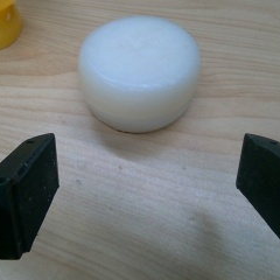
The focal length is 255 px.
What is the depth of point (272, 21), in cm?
20.1
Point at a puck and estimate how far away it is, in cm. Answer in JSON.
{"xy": [140, 70], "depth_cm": 12.3}
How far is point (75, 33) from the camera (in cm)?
20.1
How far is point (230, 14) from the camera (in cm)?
20.8
